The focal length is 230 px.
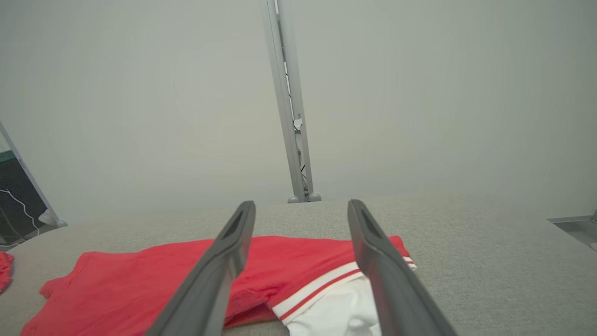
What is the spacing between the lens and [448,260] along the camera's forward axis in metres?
0.264

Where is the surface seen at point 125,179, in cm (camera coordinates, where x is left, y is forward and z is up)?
(57.1, 75.5, -4.1)

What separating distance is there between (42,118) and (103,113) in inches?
8.71

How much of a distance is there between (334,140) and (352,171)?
0.373 ft

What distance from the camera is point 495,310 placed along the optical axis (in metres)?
0.201

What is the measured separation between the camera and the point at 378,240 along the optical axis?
0.261ft

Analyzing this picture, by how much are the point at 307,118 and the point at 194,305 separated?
63.9 cm

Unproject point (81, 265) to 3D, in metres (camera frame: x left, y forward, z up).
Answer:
(0.308, 0.315, -0.140)

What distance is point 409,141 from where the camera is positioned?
0.656 meters

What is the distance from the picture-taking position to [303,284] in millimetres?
217

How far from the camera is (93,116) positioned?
0.679 metres

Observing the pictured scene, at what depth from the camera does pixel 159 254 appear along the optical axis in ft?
0.966

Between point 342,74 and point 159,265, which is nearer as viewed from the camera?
point 159,265

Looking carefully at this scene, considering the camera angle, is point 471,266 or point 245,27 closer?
point 471,266

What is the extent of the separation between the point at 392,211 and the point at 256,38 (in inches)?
20.98

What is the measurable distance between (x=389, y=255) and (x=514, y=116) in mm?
777

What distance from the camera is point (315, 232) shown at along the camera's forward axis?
1.136 feet

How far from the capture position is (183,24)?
587 millimetres

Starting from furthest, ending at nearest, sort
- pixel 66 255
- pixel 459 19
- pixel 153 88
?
1. pixel 153 88
2. pixel 459 19
3. pixel 66 255

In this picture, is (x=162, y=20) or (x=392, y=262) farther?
(x=162, y=20)

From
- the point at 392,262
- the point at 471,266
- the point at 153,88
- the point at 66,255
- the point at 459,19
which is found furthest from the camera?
the point at 153,88

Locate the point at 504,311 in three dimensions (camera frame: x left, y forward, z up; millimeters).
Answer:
(-189, 198, -132)

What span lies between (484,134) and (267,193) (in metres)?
0.655
